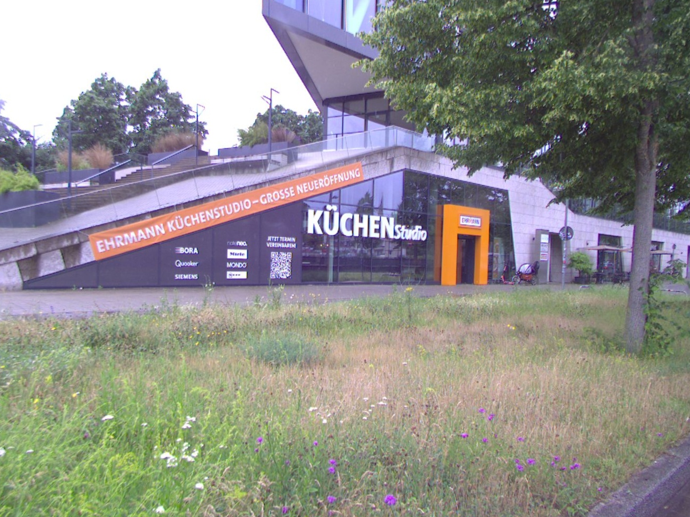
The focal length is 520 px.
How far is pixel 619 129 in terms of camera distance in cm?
789

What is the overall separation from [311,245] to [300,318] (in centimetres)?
7150

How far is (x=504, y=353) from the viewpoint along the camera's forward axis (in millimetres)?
6875

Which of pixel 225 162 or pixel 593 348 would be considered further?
pixel 225 162

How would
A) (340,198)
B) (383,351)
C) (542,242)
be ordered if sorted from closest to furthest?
1. (383,351)
2. (340,198)
3. (542,242)

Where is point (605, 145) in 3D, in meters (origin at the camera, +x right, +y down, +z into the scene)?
(3.77, -1.58, 8.02)

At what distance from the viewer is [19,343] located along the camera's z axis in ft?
18.1

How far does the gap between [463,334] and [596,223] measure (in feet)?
124

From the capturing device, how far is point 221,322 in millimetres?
8299

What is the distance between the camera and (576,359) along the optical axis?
21.7 ft

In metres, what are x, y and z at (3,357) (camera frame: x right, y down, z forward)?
(-3.39, 0.94, 4.91)

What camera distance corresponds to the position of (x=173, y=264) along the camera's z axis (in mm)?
17377

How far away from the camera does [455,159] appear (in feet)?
35.6

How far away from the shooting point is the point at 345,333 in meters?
8.23

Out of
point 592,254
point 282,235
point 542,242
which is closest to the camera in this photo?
point 282,235

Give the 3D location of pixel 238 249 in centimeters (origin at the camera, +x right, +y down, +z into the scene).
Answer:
(-393, -34, 1907)

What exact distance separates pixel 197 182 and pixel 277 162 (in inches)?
142

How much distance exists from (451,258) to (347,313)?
17745mm

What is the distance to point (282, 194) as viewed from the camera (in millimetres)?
20363

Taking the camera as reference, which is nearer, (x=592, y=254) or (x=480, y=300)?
(x=480, y=300)

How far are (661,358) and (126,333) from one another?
22.9 ft

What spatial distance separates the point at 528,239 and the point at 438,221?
368 inches

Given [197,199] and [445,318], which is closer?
[445,318]
